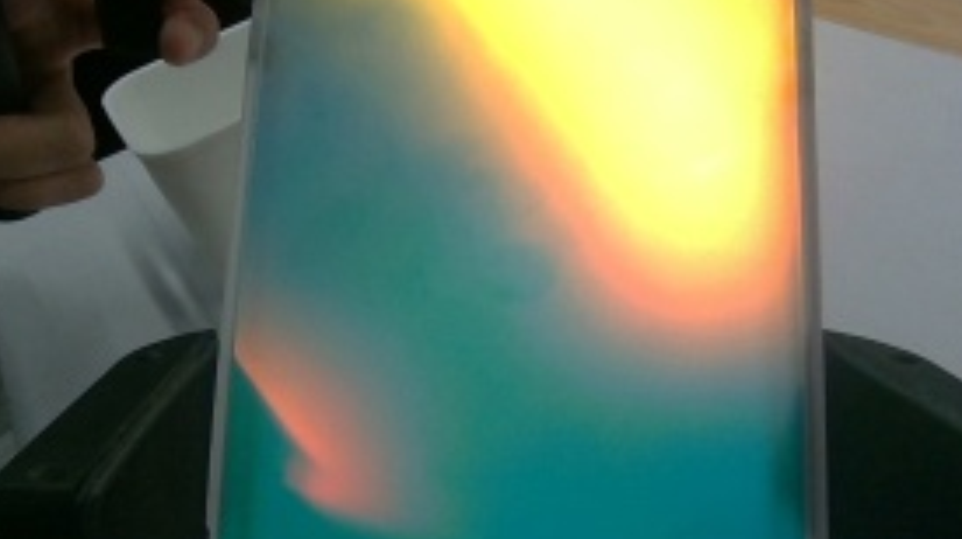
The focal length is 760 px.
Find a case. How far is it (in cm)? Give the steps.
Pixel: (522, 355)
Edges: (222, 339), (820, 339)
Size in pixels = 820 - 222 = 598 px
Physical size ≈ 6.3 cm
Distance from the camera = focal length · physical size / size in pixels = 760 · 6.3 / 598 = 8.0 cm
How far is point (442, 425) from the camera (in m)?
0.080
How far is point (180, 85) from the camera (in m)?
0.390
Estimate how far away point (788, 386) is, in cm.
7.8
